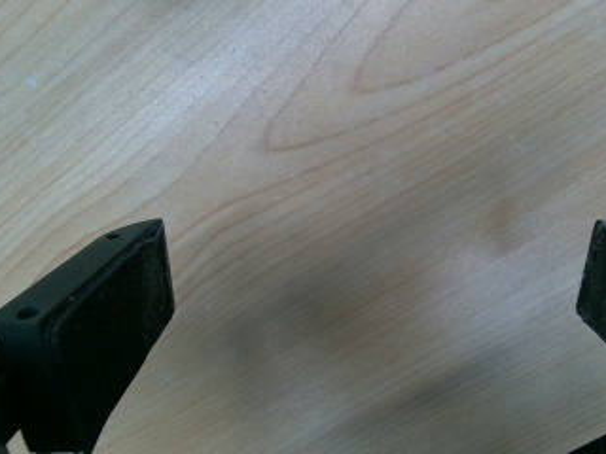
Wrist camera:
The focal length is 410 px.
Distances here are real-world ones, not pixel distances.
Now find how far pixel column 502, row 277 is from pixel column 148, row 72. 11.3 cm.
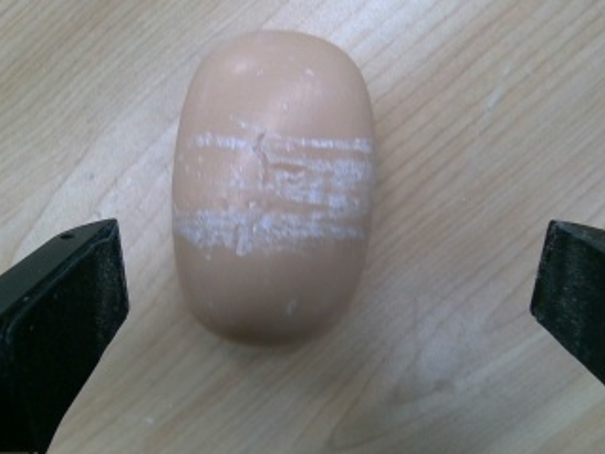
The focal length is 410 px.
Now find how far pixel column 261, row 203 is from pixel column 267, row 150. 1.4 cm.
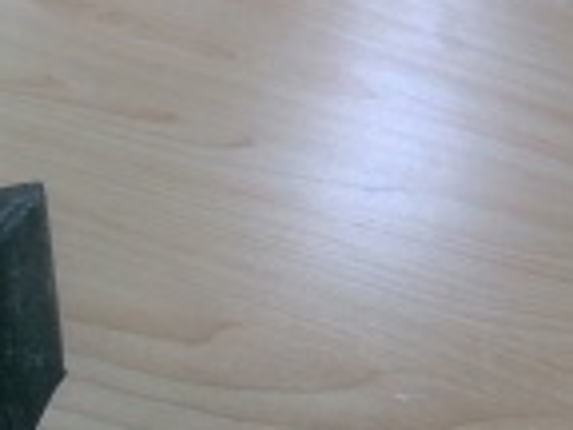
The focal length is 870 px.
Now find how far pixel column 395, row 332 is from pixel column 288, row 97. 13.0 cm.
